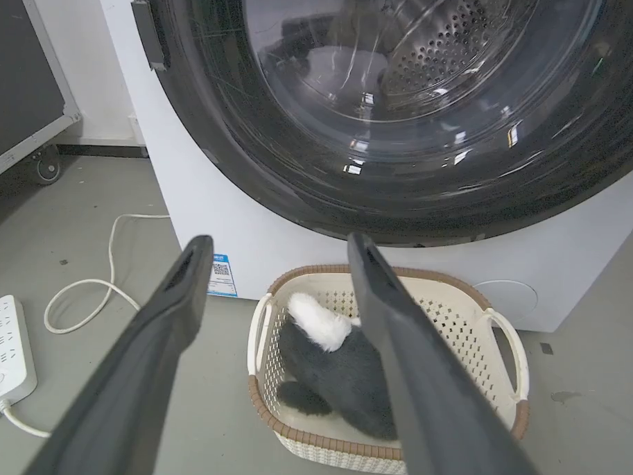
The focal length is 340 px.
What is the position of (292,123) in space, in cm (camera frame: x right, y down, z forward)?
(-2.7, -13.0, 38.0)

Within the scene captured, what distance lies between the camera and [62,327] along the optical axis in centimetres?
59.7

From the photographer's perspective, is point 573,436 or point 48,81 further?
point 48,81

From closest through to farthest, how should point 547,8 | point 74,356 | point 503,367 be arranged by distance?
point 547,8, point 503,367, point 74,356

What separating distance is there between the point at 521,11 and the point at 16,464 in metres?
0.818

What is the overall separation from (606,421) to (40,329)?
936mm

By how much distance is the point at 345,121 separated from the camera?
39.2 cm

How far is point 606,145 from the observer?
30.2 centimetres

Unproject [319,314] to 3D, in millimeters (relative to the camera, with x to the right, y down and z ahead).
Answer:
(3, 102, 451)

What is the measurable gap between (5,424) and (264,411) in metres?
0.457

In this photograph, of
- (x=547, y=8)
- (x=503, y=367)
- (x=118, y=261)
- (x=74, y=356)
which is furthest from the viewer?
(x=118, y=261)

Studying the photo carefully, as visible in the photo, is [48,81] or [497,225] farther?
[48,81]

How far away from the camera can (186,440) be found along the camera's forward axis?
1.521 feet

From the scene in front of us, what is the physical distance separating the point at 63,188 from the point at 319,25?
3.280ft

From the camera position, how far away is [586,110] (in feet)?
0.967

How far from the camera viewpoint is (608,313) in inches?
24.53

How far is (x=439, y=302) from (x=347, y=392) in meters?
0.185

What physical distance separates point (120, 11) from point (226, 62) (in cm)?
11.8

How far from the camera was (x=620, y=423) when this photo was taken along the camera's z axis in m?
0.487

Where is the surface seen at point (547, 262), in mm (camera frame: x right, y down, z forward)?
(300, 33, 460)

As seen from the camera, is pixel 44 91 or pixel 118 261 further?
pixel 44 91

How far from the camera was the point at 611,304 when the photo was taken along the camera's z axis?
0.636 metres

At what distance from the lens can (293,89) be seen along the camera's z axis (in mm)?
372
